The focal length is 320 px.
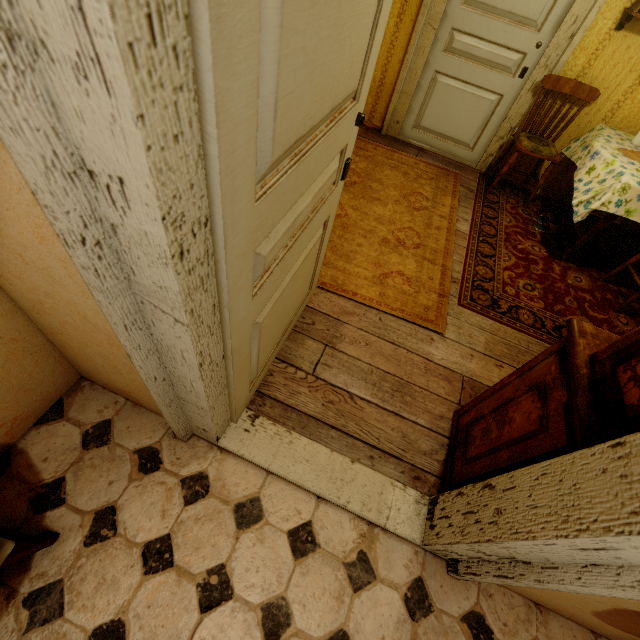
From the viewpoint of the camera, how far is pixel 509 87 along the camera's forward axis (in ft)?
11.5

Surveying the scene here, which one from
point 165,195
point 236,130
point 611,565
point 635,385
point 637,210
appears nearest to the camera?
point 165,195

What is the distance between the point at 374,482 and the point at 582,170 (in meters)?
3.33

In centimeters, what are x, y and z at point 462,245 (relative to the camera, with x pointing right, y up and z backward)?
(137, 72, -308)

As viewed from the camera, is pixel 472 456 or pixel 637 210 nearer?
pixel 472 456

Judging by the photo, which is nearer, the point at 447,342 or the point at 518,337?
the point at 447,342

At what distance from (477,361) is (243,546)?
1839 mm

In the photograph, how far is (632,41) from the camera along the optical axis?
2.92m

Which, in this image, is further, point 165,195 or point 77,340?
point 77,340

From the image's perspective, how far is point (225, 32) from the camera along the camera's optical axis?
1.47 ft

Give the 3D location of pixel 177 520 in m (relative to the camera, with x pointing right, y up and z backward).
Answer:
(-0.64, -0.90, -1.43)

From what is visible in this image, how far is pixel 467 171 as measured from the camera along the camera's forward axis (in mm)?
4043

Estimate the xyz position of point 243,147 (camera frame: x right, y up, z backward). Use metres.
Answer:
(-0.15, 0.33, -0.62)

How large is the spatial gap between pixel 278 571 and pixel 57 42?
1.75m

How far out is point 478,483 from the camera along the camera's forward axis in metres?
1.31

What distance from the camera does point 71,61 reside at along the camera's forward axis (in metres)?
0.39

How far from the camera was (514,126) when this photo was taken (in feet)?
12.1

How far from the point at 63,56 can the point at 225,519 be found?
1.64m

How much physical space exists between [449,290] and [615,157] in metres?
1.86

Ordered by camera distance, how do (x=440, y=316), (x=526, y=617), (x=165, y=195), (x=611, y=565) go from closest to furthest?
(x=165, y=195) → (x=611, y=565) → (x=526, y=617) → (x=440, y=316)

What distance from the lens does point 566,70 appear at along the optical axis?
3205mm

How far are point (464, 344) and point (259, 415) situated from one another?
156cm

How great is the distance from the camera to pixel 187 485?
4.97 ft
